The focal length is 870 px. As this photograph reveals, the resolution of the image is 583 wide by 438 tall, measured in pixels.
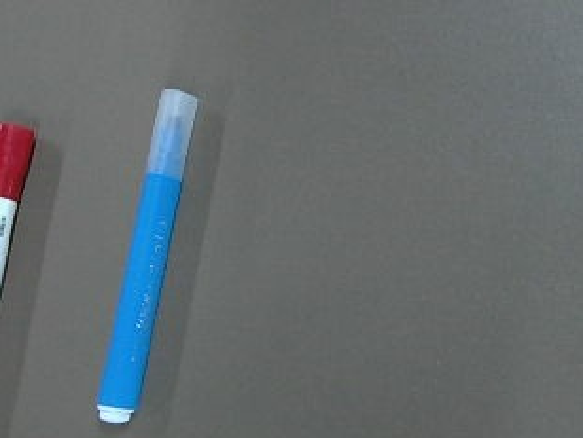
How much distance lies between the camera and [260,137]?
362 millimetres

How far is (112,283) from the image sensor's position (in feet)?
1.19

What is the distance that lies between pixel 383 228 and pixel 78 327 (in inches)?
5.12

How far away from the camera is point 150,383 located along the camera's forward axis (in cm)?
35.2

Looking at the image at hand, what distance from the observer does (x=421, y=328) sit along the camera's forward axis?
33.5cm

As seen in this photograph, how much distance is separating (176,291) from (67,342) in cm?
4.9

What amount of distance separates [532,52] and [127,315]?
0.19 metres

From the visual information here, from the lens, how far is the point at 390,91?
0.35 metres

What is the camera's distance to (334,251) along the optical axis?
347 millimetres

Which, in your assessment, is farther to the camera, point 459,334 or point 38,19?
point 38,19

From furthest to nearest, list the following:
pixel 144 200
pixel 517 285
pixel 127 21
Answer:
1. pixel 127 21
2. pixel 144 200
3. pixel 517 285

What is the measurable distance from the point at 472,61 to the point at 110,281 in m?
0.17

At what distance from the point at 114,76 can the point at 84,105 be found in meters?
0.02

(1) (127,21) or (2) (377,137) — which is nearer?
(2) (377,137)

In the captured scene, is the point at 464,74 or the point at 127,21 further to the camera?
the point at 127,21

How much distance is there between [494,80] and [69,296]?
0.19 m

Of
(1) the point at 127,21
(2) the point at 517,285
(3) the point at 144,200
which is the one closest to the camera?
(2) the point at 517,285

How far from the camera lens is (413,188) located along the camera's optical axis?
0.35m

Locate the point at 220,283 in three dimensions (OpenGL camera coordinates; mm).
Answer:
(-28, -26, -354)

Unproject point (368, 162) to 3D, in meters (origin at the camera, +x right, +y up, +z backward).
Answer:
(0.031, 0.023, -0.351)

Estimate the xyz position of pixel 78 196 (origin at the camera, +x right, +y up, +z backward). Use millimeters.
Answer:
(-88, 9, -372)

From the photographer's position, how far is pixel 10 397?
36.3 centimetres

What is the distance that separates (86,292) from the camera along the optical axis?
364 mm
